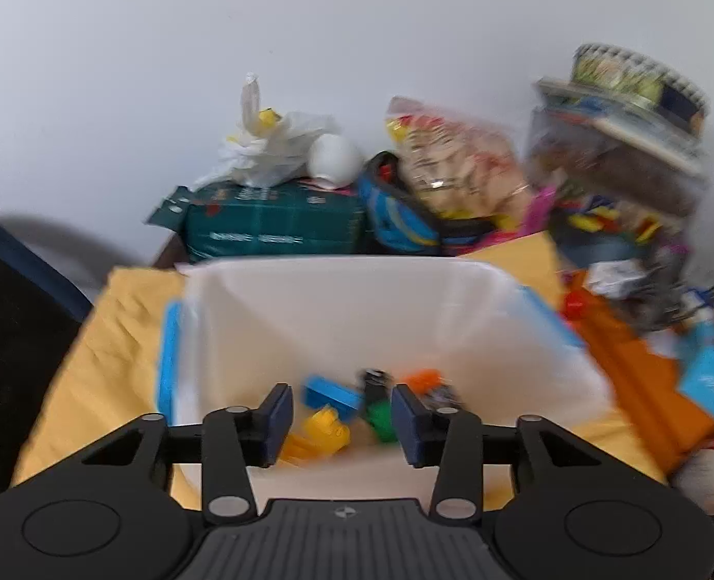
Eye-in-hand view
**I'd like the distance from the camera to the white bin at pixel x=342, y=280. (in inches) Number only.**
11.7

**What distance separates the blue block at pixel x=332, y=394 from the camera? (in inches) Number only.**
12.7

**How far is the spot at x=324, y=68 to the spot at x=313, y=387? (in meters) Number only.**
0.534

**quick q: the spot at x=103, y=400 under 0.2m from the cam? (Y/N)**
N

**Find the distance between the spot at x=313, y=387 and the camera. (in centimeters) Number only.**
32.5

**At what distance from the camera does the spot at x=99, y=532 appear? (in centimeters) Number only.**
4.3

